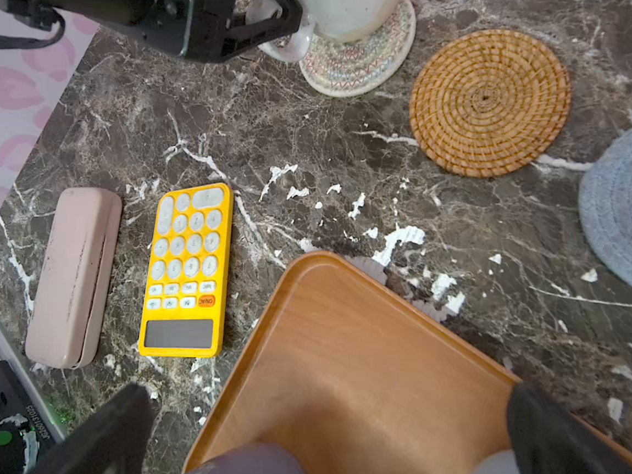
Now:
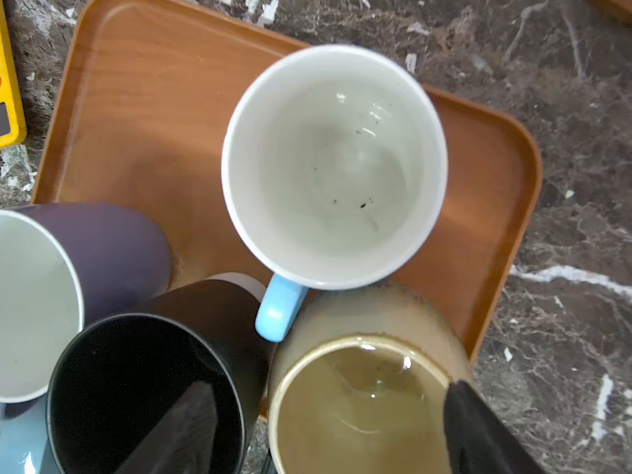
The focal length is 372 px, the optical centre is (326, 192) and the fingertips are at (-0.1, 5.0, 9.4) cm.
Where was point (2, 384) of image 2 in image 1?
out of view
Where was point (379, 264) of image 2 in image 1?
out of view
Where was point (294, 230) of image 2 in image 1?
out of view
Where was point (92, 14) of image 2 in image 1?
[297, 267]
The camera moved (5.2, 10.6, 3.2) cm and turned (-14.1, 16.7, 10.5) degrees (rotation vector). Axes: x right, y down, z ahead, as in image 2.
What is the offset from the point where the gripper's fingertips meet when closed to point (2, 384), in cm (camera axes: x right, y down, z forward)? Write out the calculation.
In image 1: out of view, so can't triangulate
Depth ≈ 18.1 cm
Right of the camera ≈ -15.9 cm
Down from the camera ≈ 8.8 cm
Offset = (right, down, depth) − fingertips = (-15.9, 8.8, 18.1) − (-0.1, 5.0, 9.4) = (-15.8, 3.8, 8.7) cm
Between the fingers? no
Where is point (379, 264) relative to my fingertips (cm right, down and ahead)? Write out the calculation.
In image 1: out of view, so can't triangulate
Depth ≈ 13.7 cm
Right of the camera ≈ 2.0 cm
Down from the camera ≈ 2.5 cm
Offset = (right, down, depth) − fingertips = (2.0, 2.5, 13.7) − (-0.1, 5.0, 9.4) = (2.1, -2.5, 4.3) cm
Between the fingers? no
